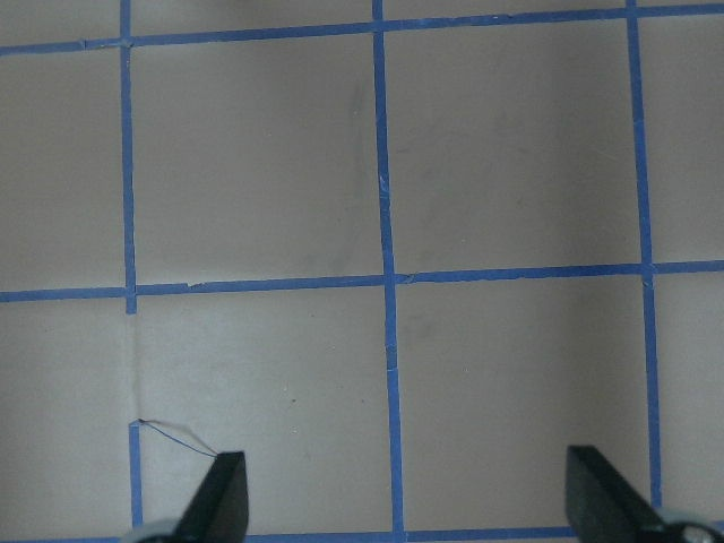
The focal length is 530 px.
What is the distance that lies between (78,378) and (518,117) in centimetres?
48.4

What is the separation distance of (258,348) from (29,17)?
0.39m

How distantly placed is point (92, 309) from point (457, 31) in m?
0.43

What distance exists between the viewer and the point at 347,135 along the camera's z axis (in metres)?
0.50

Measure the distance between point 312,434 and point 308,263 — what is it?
161 millimetres

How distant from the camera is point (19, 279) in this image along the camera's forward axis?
1.657ft

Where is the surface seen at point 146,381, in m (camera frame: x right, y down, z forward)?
(-0.207, 0.105, 0.500)

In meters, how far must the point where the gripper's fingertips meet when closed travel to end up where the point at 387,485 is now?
0.36

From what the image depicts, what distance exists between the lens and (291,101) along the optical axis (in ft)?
1.64

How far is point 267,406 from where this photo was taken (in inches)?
19.51

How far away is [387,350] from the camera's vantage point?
1.615 feet

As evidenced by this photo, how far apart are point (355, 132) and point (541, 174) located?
17.7cm

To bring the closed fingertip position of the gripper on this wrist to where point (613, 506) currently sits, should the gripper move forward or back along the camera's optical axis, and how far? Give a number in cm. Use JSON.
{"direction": "back", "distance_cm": 4.3}

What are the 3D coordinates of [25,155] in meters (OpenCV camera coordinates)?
(-0.327, -0.112, 0.506)

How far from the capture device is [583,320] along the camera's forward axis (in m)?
0.49

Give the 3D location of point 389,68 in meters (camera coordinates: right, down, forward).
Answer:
(0.024, -0.191, 0.496)

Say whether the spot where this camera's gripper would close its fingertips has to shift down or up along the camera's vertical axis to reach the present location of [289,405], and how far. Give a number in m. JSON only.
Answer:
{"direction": "down", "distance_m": 0.068}

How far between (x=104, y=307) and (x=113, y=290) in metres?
0.02

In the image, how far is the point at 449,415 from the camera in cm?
48.9

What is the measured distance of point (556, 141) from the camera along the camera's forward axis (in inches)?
19.28

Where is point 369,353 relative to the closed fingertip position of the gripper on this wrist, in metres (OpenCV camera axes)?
(-0.007, 0.019, 0.333)

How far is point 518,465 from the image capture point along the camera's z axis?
0.49 metres
